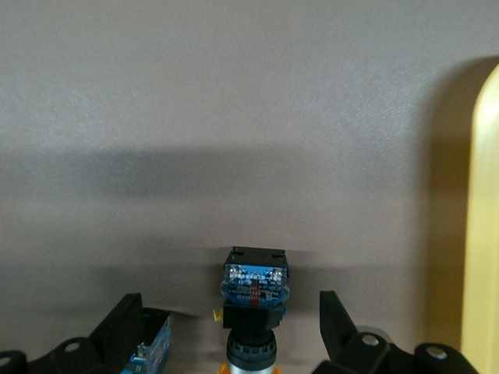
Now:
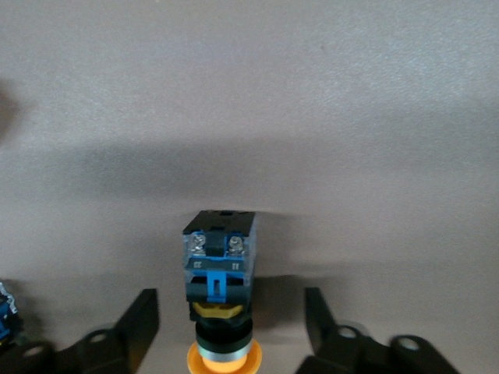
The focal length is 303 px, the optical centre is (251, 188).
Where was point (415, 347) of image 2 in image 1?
on the gripper
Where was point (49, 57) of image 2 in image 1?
[12, 179]
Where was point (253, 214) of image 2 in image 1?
[166, 316]
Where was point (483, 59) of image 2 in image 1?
[341, 218]
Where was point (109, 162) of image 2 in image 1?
[54, 263]
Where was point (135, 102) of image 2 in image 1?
[78, 220]
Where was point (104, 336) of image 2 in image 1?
on the gripper
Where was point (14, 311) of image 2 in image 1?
out of view
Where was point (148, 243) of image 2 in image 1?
[82, 329]
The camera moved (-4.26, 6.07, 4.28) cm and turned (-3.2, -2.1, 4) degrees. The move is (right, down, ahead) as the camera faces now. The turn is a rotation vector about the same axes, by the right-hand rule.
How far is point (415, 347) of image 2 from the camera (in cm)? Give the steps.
In image 1: it moves with the camera, so can't triangulate
Estimated depth ≈ 9.7 cm
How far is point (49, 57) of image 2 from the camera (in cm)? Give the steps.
In image 1: (12, 179)
Lens distortion: small
With the camera's turn undone = (12, 179) rotated by (3.2, 2.1, -4) degrees = (29, 178)
Shift in y = 178 - 57 = 121 px
Pixels from centre = 178 - 188 = -10 px
Depth = (focal length * move down - pixels from centre * move ahead) / shift = (303 * 6.07 - (-10) * 4.28) / 121 = (1839.21 - (-42.8)) / 121 = 1882.01 / 121 = 15.6 cm
